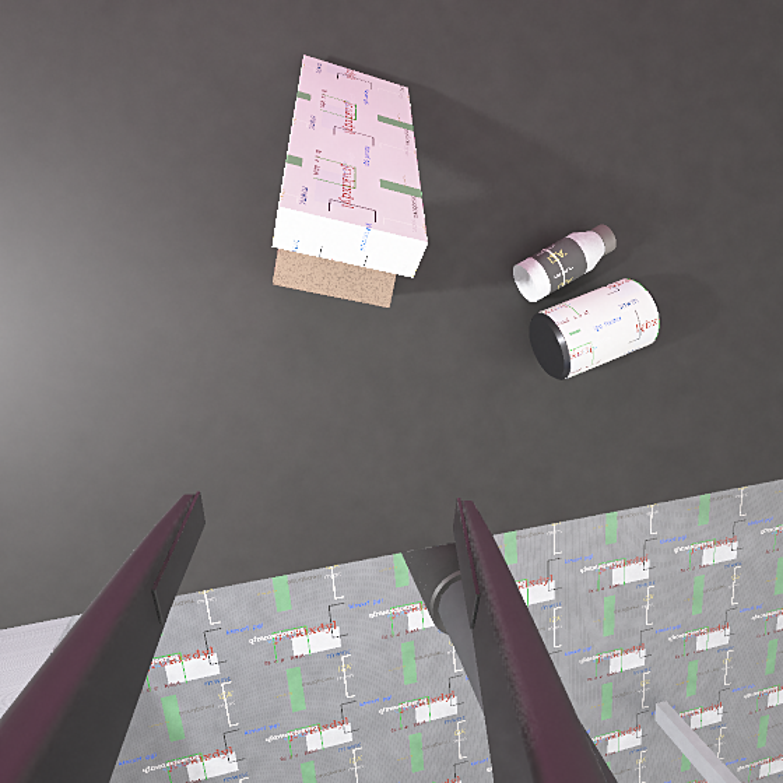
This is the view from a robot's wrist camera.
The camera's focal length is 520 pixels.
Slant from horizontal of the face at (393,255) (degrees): 40
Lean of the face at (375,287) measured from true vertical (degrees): 90
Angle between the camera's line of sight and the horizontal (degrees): 72
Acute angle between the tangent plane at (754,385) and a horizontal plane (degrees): 0
